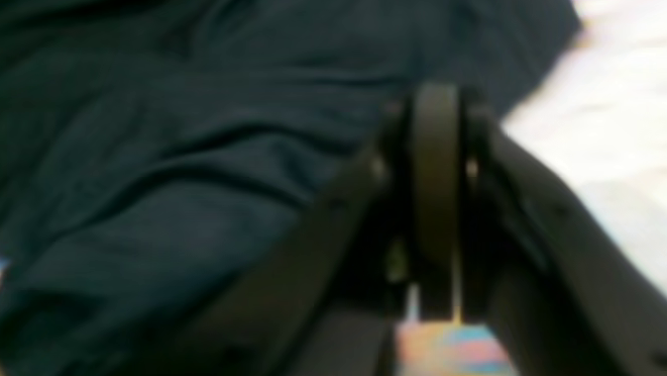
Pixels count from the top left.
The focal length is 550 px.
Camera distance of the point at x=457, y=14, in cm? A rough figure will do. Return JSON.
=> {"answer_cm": 18}
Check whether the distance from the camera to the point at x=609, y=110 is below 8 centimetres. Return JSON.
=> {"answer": false}
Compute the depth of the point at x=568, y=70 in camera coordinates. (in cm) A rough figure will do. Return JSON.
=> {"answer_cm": 17}
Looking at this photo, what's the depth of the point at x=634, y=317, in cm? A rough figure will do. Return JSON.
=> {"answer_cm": 6}
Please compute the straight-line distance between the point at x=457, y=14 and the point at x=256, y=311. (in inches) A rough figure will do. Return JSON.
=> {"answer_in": 6}
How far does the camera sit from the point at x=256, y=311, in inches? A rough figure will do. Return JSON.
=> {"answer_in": 3}
